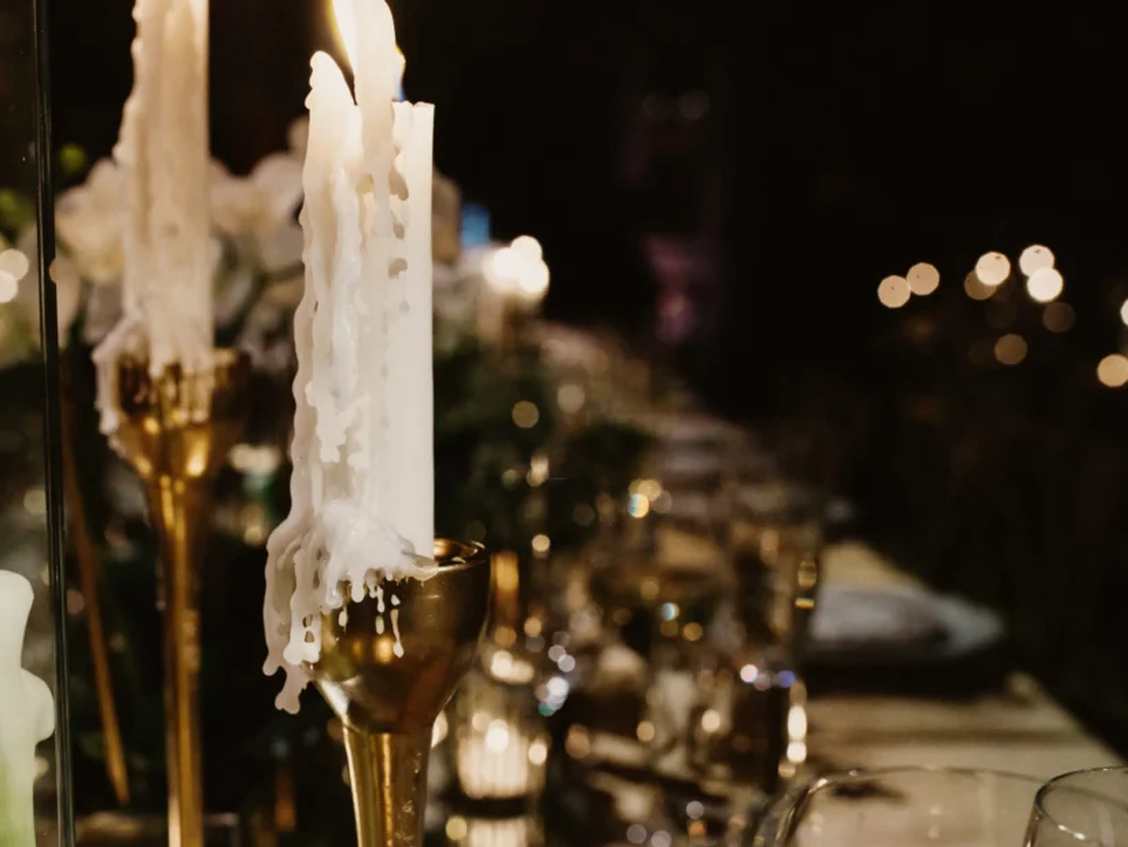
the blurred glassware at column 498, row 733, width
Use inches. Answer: 1.9in
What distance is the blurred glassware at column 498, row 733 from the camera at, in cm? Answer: 92.5cm
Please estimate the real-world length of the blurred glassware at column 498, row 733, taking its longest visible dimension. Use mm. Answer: 73mm
